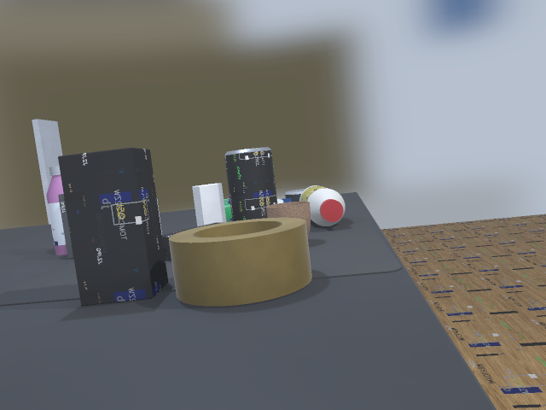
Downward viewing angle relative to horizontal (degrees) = 5
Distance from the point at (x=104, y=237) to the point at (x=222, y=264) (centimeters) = 11.1
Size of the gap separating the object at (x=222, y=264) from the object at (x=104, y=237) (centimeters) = 1.7
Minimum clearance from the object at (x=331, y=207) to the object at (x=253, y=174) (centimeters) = 4.2
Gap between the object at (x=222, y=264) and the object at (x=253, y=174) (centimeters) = 17.1
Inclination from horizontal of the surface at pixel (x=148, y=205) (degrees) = 90
